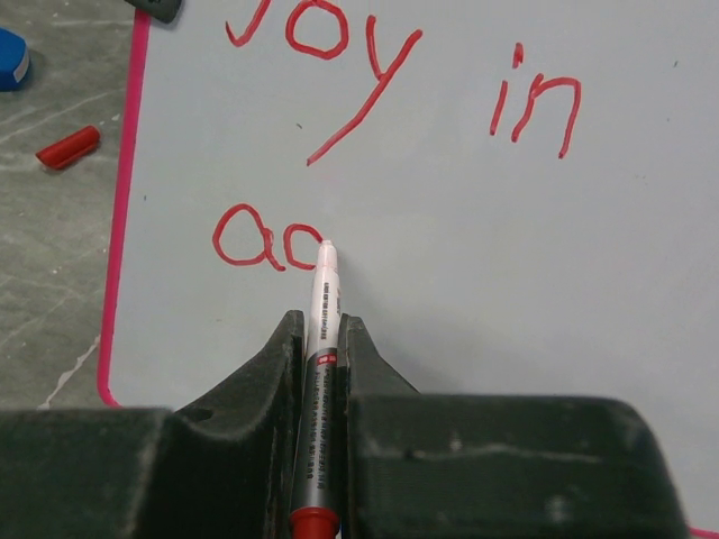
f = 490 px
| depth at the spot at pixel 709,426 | 273 millimetres. |
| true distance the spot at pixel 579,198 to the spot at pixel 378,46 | 107 millimetres. |
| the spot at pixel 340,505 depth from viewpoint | 95 millimetres. |
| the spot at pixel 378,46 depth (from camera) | 183 millimetres. |
